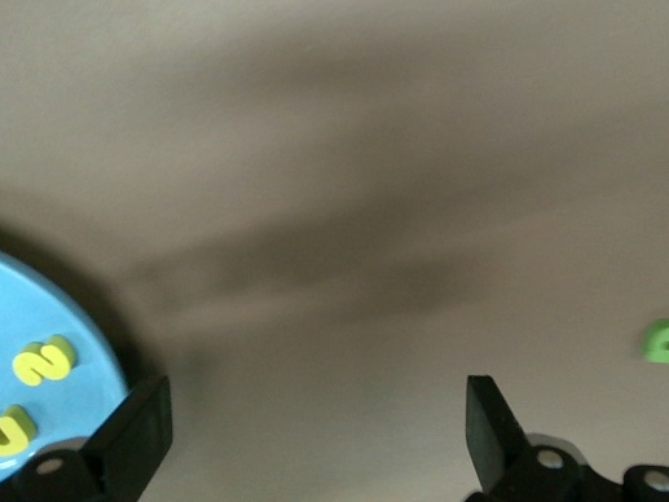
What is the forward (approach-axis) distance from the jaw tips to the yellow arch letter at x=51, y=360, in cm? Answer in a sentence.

The yellow arch letter at x=51, y=360 lies ahead of the gripper tips, along the gripper axis, by 6.7 centimeters.

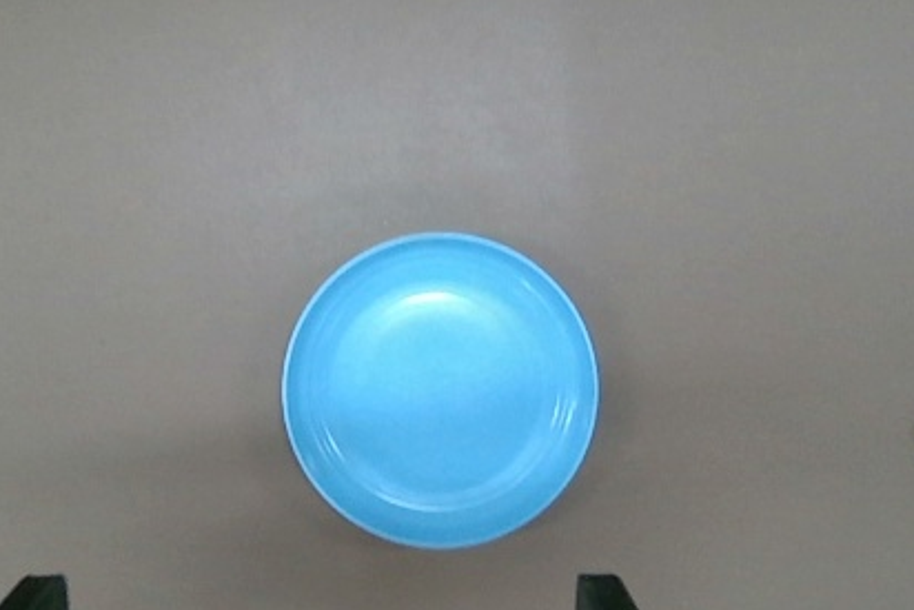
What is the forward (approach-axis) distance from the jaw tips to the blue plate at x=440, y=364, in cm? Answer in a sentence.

The blue plate at x=440, y=364 lies ahead of the gripper tips, along the gripper axis, by 38.8 centimeters.

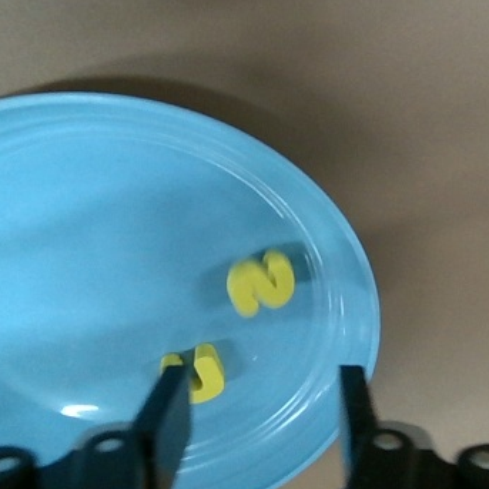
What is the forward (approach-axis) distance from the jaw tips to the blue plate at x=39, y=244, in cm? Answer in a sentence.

The blue plate at x=39, y=244 lies ahead of the gripper tips, along the gripper axis, by 3.3 centimeters.

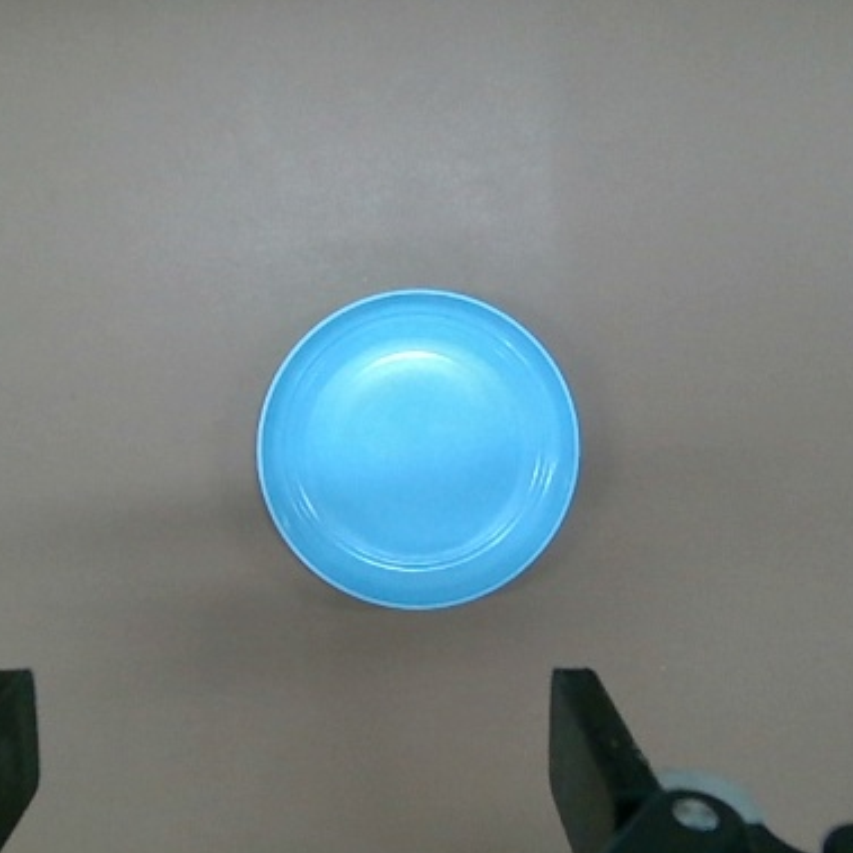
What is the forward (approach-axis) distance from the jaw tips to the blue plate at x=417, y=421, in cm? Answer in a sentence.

The blue plate at x=417, y=421 lies ahead of the gripper tips, along the gripper axis, by 38.7 centimeters.

